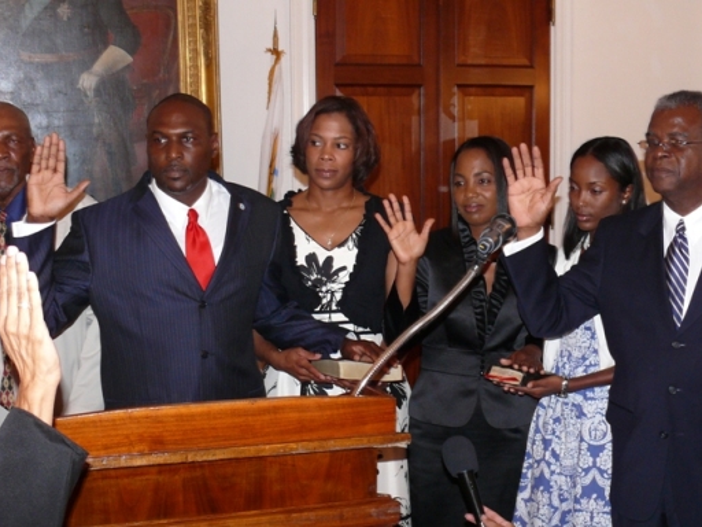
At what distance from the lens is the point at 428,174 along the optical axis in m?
5.66

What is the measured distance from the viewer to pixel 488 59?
578 centimetres

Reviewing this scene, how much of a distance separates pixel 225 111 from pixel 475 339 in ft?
7.50

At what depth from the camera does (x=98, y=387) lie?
3.70 m

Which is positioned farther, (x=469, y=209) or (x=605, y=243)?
(x=469, y=209)

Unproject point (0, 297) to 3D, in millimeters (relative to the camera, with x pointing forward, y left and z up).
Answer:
(1823, 654, -63)

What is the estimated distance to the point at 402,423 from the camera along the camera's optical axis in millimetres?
3782

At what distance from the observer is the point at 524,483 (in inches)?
140

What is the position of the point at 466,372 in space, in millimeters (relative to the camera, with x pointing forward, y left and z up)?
(3673, -431, -406)

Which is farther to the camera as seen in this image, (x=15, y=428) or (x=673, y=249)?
(x=673, y=249)

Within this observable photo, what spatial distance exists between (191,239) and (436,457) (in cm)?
125

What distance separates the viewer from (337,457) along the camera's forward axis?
231 centimetres

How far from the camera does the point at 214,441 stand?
2.23 meters

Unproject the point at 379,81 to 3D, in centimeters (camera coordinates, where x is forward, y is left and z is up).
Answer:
(556, -16, 103)

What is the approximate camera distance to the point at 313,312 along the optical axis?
3670 millimetres

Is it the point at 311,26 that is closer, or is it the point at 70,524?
the point at 70,524

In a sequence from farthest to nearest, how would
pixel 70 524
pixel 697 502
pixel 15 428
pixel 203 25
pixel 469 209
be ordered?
pixel 203 25, pixel 469 209, pixel 697 502, pixel 70 524, pixel 15 428

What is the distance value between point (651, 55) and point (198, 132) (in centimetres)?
365

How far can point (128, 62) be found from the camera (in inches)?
201

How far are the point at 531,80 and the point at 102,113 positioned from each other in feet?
8.21

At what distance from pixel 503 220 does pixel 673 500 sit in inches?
38.8

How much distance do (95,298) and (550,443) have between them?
5.35 feet

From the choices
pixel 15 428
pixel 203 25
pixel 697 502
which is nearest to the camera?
pixel 15 428
